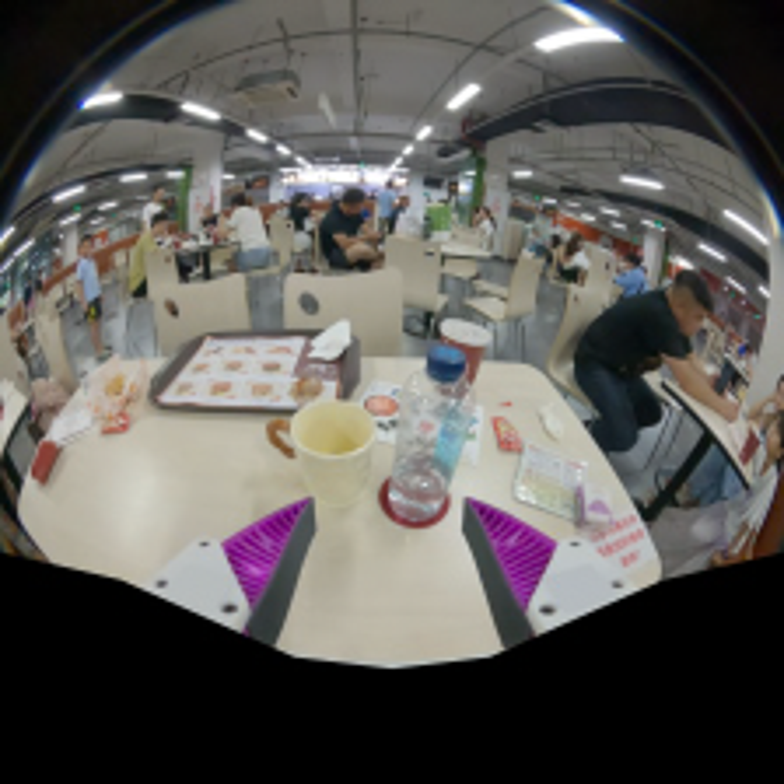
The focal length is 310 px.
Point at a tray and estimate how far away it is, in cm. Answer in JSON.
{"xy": [348, 372], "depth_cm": 52.9}
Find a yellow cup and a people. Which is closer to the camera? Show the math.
Yellow cup: at (334, 442), depth ~ 37.0 cm
People: at (631, 337), depth ~ 89.8 cm
Compare the depths: 37.0 < 89.8
Answer: yellow cup
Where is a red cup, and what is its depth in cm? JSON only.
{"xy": [470, 337], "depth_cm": 48.2}
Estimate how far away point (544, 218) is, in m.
5.915
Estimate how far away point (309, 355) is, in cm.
60.6
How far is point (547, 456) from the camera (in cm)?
43.1
